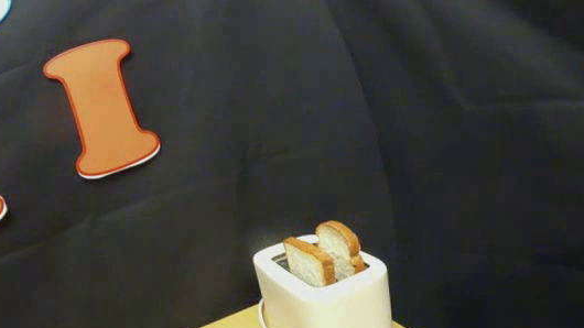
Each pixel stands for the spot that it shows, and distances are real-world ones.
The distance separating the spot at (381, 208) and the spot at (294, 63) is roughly 41.8 cm.
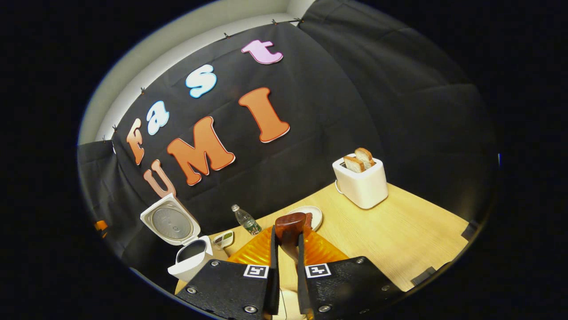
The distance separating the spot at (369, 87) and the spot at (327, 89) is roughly 23.9 cm.
